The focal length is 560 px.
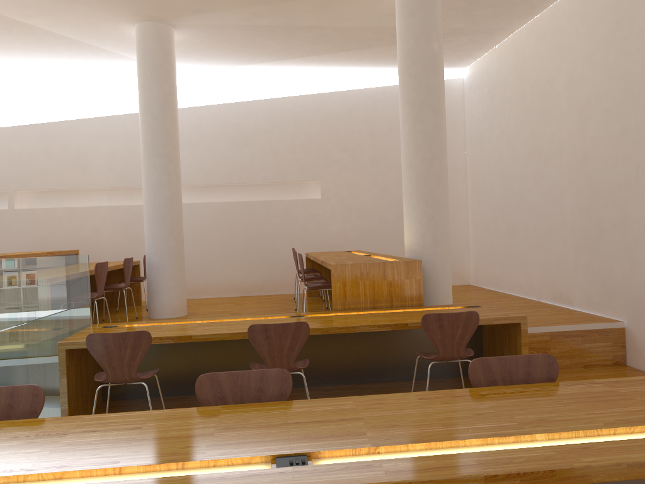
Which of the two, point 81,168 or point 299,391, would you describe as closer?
point 299,391

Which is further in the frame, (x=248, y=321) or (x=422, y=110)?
(x=422, y=110)

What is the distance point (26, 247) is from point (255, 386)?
680cm

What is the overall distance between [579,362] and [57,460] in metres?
4.35

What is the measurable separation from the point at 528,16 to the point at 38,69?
630 centimetres

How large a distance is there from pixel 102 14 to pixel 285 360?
4.53 metres

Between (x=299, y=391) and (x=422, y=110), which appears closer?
(x=299, y=391)

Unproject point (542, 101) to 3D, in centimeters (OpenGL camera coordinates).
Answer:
(240, 153, -609)

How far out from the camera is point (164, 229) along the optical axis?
6163mm

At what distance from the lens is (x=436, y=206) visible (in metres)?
5.10

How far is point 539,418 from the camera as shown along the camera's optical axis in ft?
6.02

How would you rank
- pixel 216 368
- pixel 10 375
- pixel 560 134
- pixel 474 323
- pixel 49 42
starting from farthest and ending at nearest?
pixel 49 42 > pixel 560 134 > pixel 216 368 > pixel 474 323 > pixel 10 375

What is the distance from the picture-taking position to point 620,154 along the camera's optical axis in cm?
480

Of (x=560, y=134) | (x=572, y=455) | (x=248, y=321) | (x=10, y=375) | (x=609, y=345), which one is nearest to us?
(x=572, y=455)

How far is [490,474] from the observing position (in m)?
1.44

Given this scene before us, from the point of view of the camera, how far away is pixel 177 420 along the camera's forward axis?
1.97m

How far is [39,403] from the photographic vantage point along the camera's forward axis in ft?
7.15

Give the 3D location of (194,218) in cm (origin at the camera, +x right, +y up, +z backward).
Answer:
(-185, 34, -806)

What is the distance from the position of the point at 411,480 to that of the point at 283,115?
7221 millimetres

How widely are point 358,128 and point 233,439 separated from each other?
6.96 meters

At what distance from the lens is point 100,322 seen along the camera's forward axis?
6.07 meters

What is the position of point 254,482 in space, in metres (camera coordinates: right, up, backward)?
(-0.18, -0.62, -1.45)

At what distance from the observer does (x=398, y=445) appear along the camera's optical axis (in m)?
1.66
